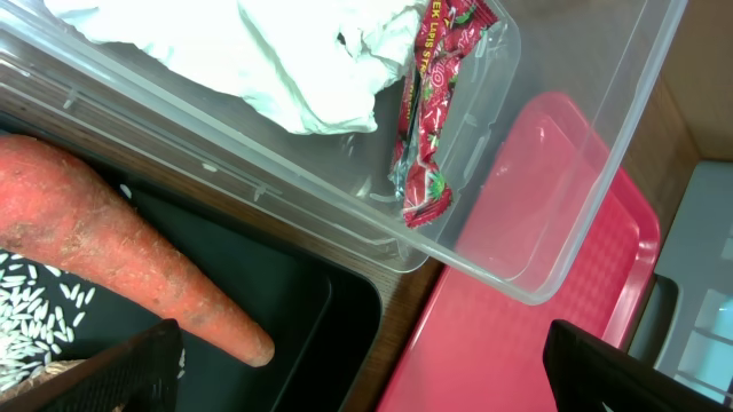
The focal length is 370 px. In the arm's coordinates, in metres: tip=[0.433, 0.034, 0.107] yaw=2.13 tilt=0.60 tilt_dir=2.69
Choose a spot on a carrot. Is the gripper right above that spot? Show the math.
Carrot: at (72, 227)
Where the gripper would land: (254, 243)
Error right in the image ~ -0.069 m
Error up in the image ~ 0.021 m
Image right, in the arm's axes = (cos(yaw), sin(yaw)) = (cos(2.13), sin(2.13)) = (-0.531, 0.848)
Image up, in the arm's axes = (-sin(yaw), cos(yaw)) = (-0.848, -0.531)
Move = error right * image right + error up * image up = -0.069 * (-0.531, 0.848) + 0.021 * (-0.848, -0.531) = (0.019, -0.070) m
New position = tip + move = (0.433, 0.034) + (0.019, -0.070) = (0.452, -0.036) m
Length of the move = sqrt(0.019**2 + (-0.070)**2) = 0.073 m
Lined up (within 0.02 m)? 0.073 >= 0.02, so no
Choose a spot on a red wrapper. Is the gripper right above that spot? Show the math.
Red wrapper: at (459, 18)
Where the gripper would land: (254, 243)
Error right in the image ~ 0.098 m
Error up in the image ~ 0.115 m
Image right, in the arm's axes = (cos(yaw), sin(yaw)) = (cos(2.13), sin(2.13)) = (-0.531, 0.848)
Image up, in the arm's axes = (-sin(yaw), cos(yaw)) = (-0.848, -0.531)
Move = error right * image right + error up * image up = 0.098 * (-0.531, 0.848) + 0.115 * (-0.848, -0.531) = (-0.150, 0.022) m
New position = tip + move = (0.433, 0.034) + (-0.150, 0.022) = (0.283, 0.056) m
Length of the move = sqrt((-0.150)**2 + 0.022**2) = 0.152 m
Lined up (within 0.02 m)? 0.152 >= 0.02, so no
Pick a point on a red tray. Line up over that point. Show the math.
Red tray: at (470, 367)
Where the gripper would land: (254, 243)
Error right in the image ~ 0.169 m
Error up in the image ~ -0.126 m
Image right, in the arm's axes = (cos(yaw), sin(yaw)) = (cos(2.13), sin(2.13)) = (-0.531, 0.848)
Image up, in the arm's axes = (-sin(yaw), cos(yaw)) = (-0.848, -0.531)
Move = error right * image right + error up * image up = 0.169 * (-0.531, 0.848) + (-0.126) * (-0.848, -0.531) = (0.017, 0.210) m
New position = tip + move = (0.433, 0.034) + (0.017, 0.210) = (0.450, 0.244) m
Length of the move = sqrt(0.017**2 + 0.210**2) = 0.211 m
Lined up before the move (within 0.02 m)? 0.211 >= 0.02, so no
